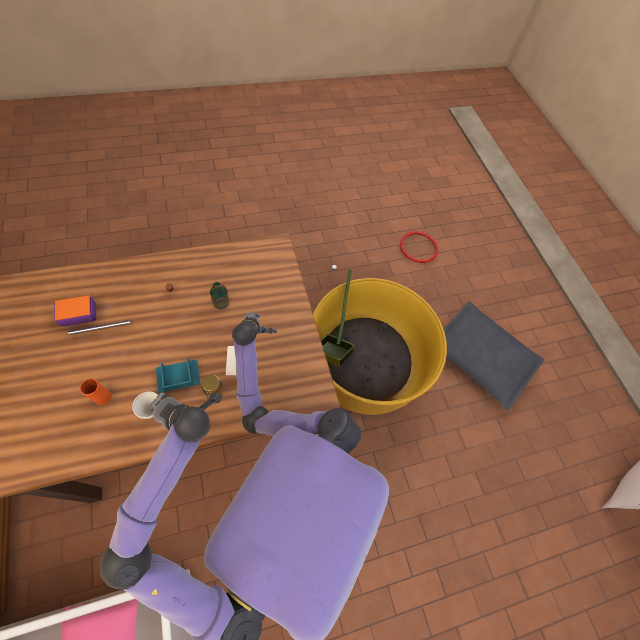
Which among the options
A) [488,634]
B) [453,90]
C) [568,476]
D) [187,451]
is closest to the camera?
[187,451]

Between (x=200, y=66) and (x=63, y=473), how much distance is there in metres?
3.351

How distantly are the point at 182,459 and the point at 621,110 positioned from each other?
399.9 cm

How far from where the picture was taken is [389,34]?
3.520m

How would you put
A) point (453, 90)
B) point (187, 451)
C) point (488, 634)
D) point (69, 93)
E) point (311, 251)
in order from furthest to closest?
point (453, 90) → point (69, 93) → point (311, 251) → point (488, 634) → point (187, 451)

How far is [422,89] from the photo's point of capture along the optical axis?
3788 millimetres

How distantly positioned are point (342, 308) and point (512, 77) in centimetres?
340.6

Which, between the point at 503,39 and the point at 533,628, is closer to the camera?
the point at 533,628

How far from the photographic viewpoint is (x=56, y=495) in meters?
1.579

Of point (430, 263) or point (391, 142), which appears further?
point (391, 142)

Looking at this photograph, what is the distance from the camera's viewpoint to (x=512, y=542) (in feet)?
6.642

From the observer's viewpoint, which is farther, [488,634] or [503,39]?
[503,39]

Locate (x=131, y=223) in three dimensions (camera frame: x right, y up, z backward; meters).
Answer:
(-1.301, 0.666, -2.726)

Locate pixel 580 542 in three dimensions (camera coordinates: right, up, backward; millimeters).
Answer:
(1356, -1158, -2056)

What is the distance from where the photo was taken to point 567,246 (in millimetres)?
3019

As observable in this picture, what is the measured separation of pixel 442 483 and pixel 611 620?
96.6 centimetres

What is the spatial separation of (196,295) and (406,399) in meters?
1.110

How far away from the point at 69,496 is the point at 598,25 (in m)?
4.735

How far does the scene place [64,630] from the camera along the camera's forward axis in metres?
1.367

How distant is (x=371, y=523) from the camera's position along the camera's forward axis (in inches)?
37.61

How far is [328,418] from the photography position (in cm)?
111.4

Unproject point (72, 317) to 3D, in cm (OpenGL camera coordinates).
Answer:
(-92.5, 0.9, -147.7)

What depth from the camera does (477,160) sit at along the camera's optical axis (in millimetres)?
3384
